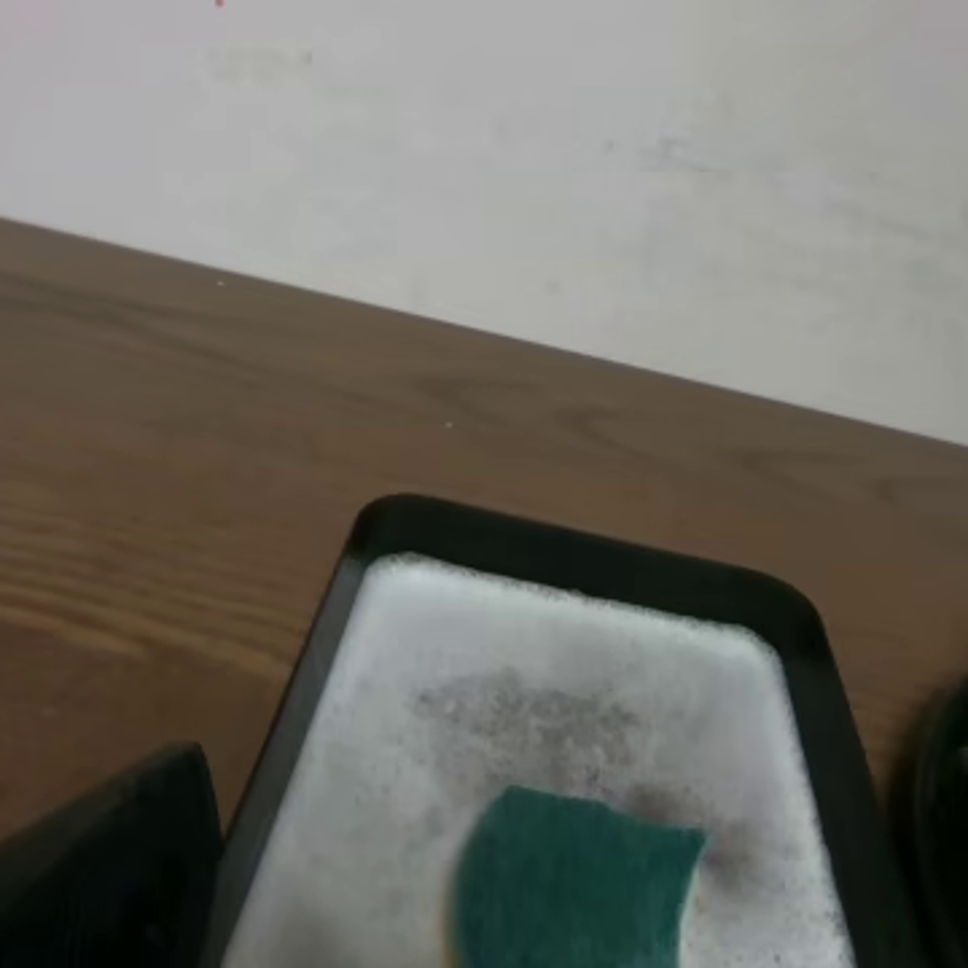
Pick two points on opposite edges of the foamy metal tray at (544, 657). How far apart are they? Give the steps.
Physical size ≈ 20.8 cm
Edge pixels: (272, 732), (856, 732)
Size in pixels = 856 − 272 = 584 px
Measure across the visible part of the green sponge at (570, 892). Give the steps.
Physical size ≈ 6.3 cm
Edge pixels: (459, 871), (681, 914)
Size in pixels = √((681 − 459)² + (914 − 871)²) = 226 px
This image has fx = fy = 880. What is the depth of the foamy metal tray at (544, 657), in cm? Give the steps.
Distance from the camera = focal length × physical size ÷ size in pixels = 880 × 20.8 ÷ 584 = 31.3 cm
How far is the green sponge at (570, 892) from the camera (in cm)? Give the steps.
Distance from the camera = focal length × physical size ÷ size in pixels = 880 × 6.3 ÷ 226 = 24.5 cm
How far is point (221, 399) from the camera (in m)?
0.446
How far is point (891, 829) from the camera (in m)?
0.321
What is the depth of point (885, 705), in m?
0.382
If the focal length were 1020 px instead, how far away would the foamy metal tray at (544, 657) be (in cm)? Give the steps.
Distance from the camera = focal length × physical size ÷ size in pixels = 1020 × 20.8 ÷ 584 = 36.3 cm
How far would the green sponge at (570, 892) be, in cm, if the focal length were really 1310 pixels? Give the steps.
Distance from the camera = focal length × physical size ÷ size in pixels = 1310 × 6.3 ÷ 226 = 36.5 cm
